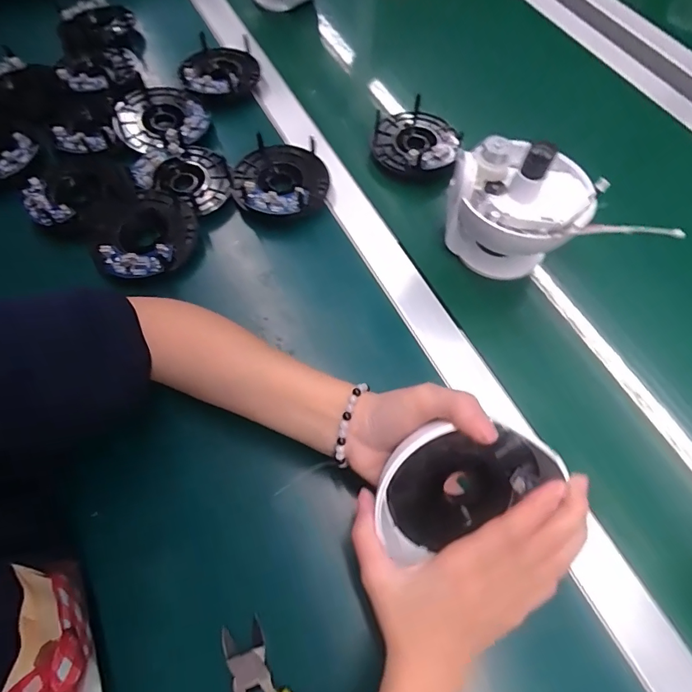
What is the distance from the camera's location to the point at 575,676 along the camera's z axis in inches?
11.52

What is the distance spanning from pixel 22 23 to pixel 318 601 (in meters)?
0.884

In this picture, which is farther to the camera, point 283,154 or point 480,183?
point 283,154

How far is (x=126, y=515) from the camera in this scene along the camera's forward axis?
13.37 inches

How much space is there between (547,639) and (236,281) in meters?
0.390

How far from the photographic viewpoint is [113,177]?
1.492 ft

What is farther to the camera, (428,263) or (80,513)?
(428,263)

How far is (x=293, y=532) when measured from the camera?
33.8 cm

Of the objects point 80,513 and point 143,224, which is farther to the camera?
point 143,224

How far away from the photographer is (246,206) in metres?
0.446

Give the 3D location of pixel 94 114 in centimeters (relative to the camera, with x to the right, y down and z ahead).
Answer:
(-28.9, -26.7, 50.0)

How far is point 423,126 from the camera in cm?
51.1

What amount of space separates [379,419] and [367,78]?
1.385 metres

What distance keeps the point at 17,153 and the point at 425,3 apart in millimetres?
1058

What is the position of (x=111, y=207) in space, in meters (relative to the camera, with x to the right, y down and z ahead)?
(-0.239, -0.140, 0.440)

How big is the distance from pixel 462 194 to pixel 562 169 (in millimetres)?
120

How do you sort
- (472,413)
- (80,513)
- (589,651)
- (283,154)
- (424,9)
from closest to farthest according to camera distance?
1. (472,413)
2. (589,651)
3. (80,513)
4. (283,154)
5. (424,9)

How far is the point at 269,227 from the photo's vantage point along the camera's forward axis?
17.67 inches

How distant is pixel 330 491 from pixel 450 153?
378mm

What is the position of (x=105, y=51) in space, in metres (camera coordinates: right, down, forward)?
(-0.318, -0.389, 0.573)

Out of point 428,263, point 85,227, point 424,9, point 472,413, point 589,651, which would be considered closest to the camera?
point 472,413

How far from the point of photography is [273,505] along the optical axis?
1.118 ft

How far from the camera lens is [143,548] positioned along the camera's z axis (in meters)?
0.339
